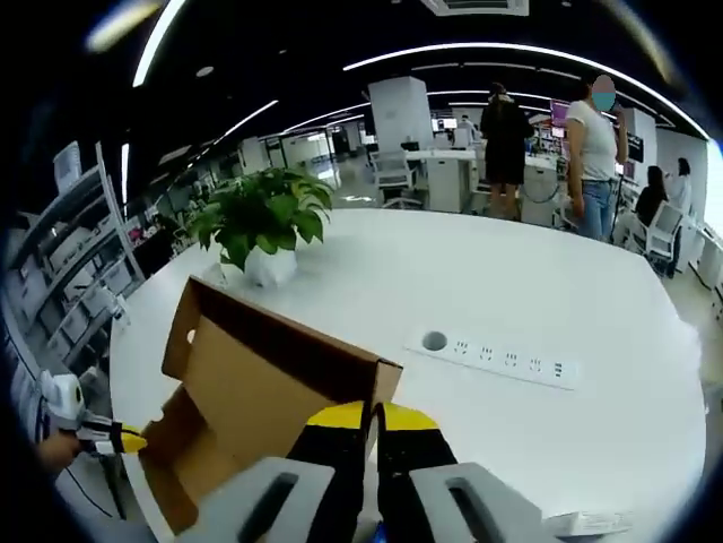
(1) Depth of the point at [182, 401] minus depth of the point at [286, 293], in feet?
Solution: -1.1
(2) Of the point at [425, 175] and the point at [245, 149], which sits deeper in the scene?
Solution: point at [245, 149]
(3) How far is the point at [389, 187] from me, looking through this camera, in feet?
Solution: 9.6
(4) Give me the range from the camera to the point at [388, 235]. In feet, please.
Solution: 2.4
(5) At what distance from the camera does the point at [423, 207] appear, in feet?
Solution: 10.1
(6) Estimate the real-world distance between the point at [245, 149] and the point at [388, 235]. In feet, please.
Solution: 20.2
